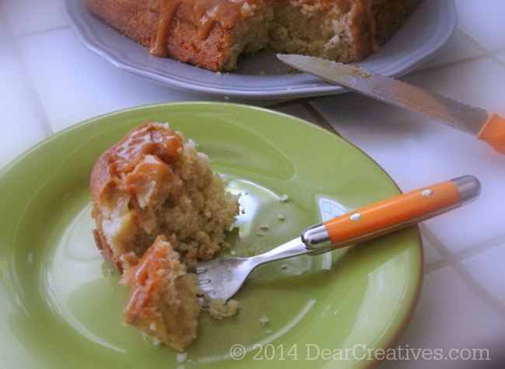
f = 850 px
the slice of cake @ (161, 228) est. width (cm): 7.3
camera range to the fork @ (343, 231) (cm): 42.0
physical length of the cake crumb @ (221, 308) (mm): 15
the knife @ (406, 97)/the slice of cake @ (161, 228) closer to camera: slice of cake
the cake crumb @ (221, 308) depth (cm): 42.3
